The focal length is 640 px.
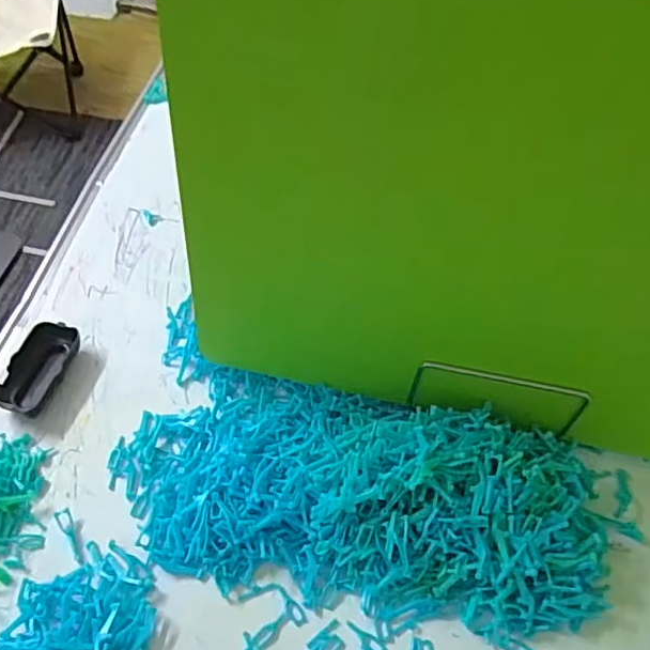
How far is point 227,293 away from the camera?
0.601 meters

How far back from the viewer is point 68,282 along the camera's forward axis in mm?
727

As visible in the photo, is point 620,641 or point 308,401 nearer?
point 620,641

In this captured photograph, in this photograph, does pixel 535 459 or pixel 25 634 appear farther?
pixel 535 459

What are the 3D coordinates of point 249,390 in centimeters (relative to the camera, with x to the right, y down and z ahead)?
(-7.8, 6.9, 64.2)

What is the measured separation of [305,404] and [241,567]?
17.5cm

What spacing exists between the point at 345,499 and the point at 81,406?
291 mm

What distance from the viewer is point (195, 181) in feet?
1.670

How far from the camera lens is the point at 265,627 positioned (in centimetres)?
48.6

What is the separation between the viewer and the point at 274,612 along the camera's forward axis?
496 mm

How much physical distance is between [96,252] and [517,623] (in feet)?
1.967

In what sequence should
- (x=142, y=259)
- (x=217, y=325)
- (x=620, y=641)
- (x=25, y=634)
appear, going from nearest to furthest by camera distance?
(x=25, y=634), (x=620, y=641), (x=217, y=325), (x=142, y=259)

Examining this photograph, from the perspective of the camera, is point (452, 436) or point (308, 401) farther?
point (308, 401)

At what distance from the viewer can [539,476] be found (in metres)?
0.541

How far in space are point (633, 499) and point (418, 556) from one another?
223 millimetres

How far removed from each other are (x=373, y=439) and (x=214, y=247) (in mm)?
213

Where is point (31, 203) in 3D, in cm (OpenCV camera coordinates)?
(-72.7, -28.7, 160.8)

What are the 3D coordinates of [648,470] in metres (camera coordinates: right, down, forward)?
(0.301, 0.142, 0.618)

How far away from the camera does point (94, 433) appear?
599 mm

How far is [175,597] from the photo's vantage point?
499 mm

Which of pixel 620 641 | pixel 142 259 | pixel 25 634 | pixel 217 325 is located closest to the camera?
pixel 25 634

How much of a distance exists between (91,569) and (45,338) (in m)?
0.254

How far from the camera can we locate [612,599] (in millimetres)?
527
